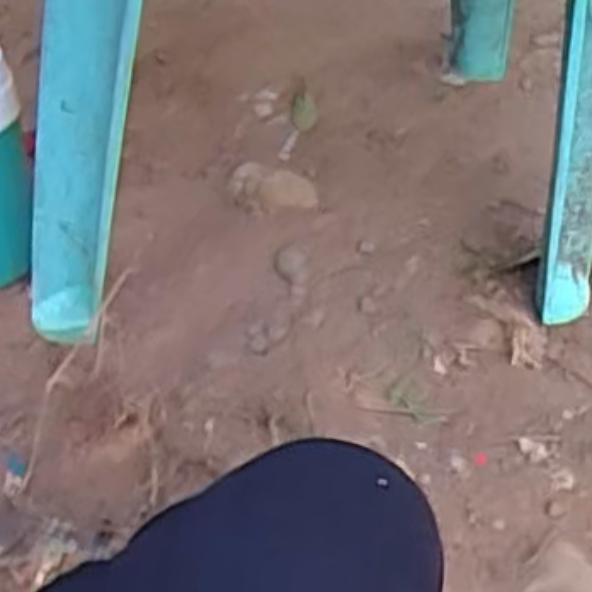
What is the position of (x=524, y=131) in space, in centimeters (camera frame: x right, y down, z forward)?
(25.3, -18.2, 119.4)

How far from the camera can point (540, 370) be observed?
0.921 m

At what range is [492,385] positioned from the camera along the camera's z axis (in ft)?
2.990

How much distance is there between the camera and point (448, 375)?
0.912m

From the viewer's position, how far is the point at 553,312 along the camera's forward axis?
3.134ft

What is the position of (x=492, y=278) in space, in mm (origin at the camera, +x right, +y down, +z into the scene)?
(181, -16, 1000)

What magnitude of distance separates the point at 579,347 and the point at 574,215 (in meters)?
0.117

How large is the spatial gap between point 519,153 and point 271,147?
0.267 metres

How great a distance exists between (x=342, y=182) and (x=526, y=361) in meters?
0.320

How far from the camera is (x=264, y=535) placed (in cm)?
46.1

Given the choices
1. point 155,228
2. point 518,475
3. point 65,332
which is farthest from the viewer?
point 155,228

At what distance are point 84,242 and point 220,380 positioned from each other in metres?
0.159

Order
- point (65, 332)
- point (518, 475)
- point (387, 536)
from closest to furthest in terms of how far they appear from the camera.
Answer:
point (387, 536)
point (518, 475)
point (65, 332)

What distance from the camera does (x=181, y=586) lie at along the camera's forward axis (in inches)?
17.56

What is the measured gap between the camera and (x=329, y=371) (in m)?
0.909

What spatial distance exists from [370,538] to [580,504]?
41.0cm

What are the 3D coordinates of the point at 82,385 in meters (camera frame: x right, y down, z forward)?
(-0.169, 0.071, 0.888)

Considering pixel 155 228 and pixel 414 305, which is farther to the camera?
pixel 155 228

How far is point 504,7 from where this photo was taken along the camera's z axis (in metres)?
1.249

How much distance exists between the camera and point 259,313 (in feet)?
3.145

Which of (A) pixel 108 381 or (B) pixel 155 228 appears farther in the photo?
(B) pixel 155 228

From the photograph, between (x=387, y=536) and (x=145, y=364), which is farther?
(x=145, y=364)

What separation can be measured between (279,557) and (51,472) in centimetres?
41.5
